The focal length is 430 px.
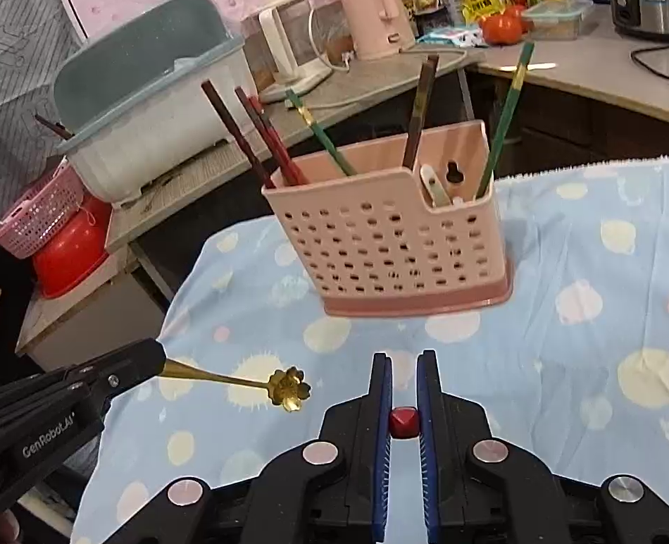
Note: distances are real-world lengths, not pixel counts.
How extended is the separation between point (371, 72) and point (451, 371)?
73.0cm

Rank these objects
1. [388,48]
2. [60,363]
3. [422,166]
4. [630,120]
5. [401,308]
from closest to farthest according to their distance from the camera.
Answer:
[422,166] < [401,308] < [630,120] < [60,363] < [388,48]

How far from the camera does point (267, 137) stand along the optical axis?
0.388 m

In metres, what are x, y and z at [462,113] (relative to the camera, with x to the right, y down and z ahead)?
(0.277, -0.354, 0.898)

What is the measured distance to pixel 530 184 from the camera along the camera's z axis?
0.458 metres

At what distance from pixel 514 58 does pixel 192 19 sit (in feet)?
2.246

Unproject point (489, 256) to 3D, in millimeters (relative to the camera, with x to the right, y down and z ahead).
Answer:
(124, -13, 336)

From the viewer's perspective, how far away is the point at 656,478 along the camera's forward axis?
0.643 feet

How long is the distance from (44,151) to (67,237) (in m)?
0.262

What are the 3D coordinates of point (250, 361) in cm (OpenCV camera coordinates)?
(-8.6, 8.9, 43.0)

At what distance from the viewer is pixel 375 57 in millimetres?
950

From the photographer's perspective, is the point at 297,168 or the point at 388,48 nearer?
the point at 297,168

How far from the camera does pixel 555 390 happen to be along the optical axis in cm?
27.9

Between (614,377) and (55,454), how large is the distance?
32.5 cm

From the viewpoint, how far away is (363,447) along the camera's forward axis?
8.5 centimetres

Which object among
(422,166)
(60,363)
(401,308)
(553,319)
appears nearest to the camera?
(553,319)

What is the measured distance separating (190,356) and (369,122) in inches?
26.18

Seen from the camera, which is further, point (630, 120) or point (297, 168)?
point (630, 120)

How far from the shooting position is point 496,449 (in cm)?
7.5

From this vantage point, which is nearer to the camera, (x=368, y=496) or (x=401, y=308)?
(x=368, y=496)

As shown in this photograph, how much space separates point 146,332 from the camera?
0.843 m

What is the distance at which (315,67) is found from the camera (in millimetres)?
913

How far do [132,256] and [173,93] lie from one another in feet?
1.034
